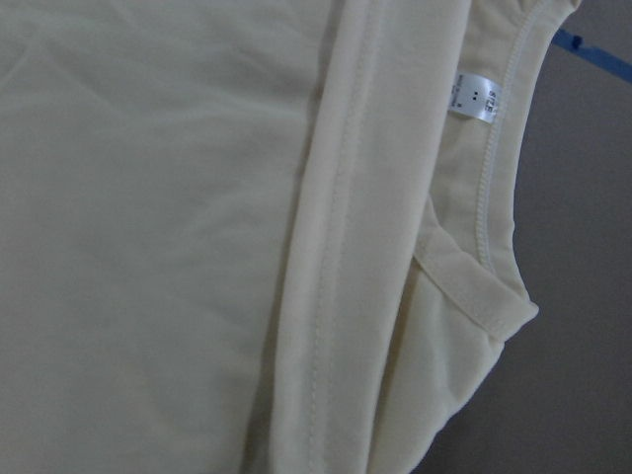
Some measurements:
How do point (243, 339) and the collar located at (481, 197) compare, which is closer to the camera?
point (243, 339)
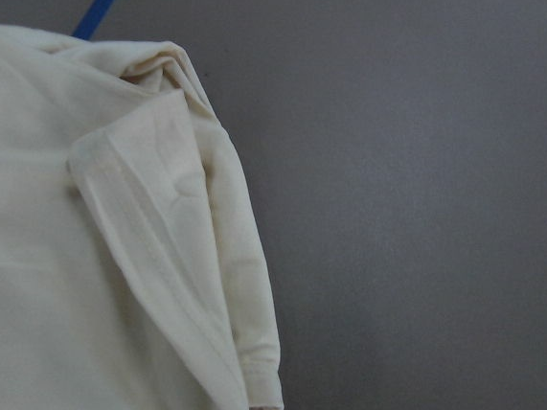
How do point (230, 8) and the turned-over hem located at (183, 269) compare, which is closer to the camera?
turned-over hem located at (183, 269)
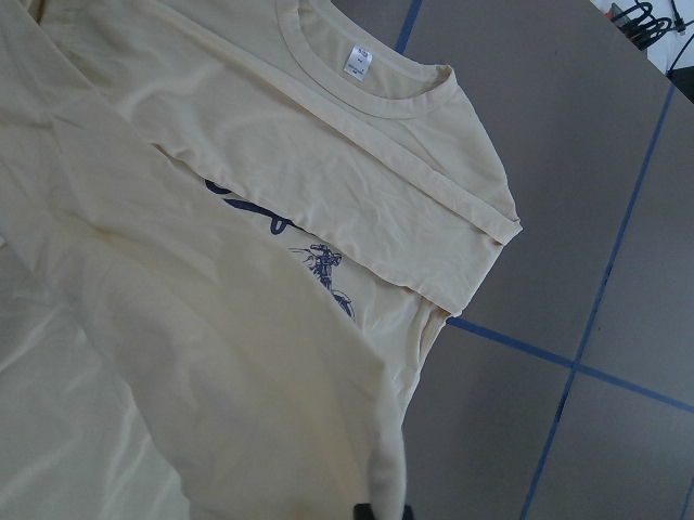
How do the folded sleeve located at (359, 196) and point (92, 163) compare, which is closer to the camera?
point (92, 163)
